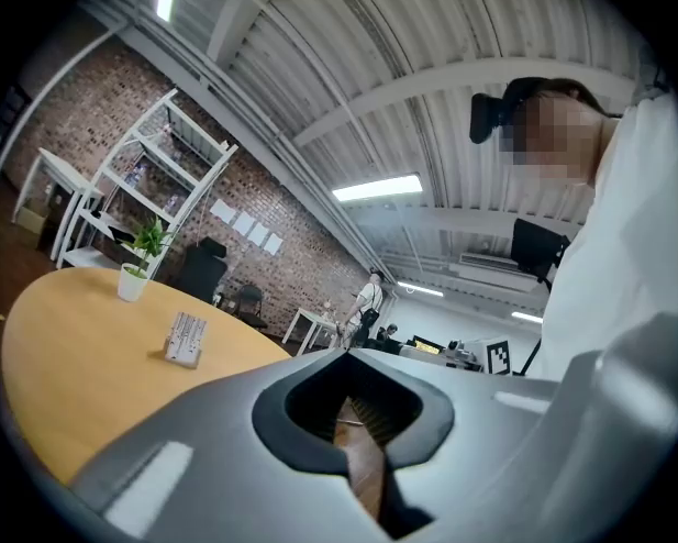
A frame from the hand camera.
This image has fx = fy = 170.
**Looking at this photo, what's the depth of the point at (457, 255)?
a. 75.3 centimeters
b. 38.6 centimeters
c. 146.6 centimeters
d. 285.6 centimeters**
d

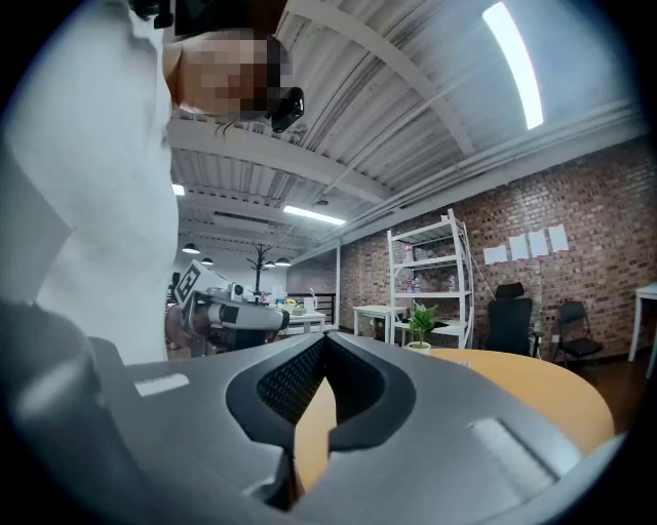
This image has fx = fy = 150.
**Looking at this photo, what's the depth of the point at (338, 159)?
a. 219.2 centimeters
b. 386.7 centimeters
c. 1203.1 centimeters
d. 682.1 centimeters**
a

